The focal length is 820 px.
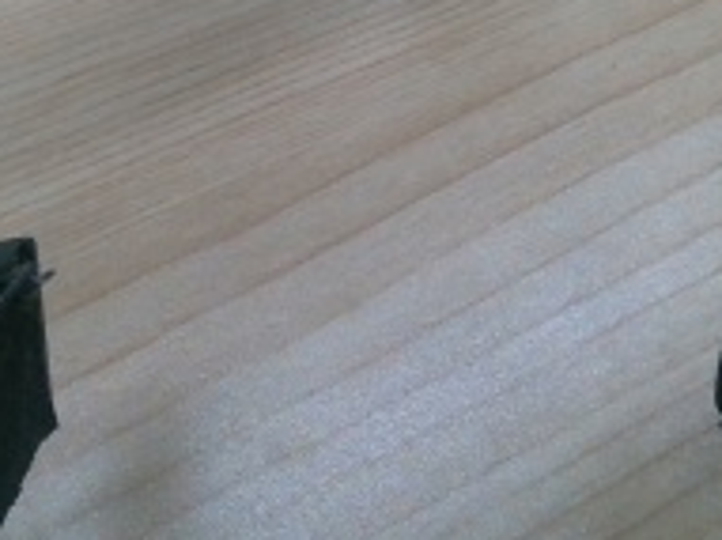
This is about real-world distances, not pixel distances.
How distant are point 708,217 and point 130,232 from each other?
95 mm

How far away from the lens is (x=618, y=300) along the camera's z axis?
0.132 metres

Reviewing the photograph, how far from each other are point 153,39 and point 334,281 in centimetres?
6.1

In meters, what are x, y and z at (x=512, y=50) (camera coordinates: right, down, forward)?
(0.027, -0.040, 0.152)

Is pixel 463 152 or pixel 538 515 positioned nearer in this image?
pixel 538 515

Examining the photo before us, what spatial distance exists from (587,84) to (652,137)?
1.5 cm

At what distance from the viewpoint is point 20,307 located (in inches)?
3.34

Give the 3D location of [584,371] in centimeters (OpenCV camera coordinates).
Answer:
(3.3, 1.5, 12.7)

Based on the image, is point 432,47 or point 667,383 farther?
point 432,47

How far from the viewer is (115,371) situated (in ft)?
0.411

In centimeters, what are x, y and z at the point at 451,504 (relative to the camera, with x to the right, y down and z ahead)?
(1.2, 3.3, 11.9)

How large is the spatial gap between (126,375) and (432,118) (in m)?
0.068

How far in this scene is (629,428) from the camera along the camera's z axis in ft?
0.407

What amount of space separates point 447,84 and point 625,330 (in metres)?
0.053

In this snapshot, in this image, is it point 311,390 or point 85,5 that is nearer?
point 311,390

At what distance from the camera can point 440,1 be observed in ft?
0.513

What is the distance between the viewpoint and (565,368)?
127mm

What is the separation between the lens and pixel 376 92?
0.148m

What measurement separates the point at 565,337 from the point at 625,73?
0.173ft

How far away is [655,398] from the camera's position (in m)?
0.126

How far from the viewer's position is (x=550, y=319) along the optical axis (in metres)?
0.131
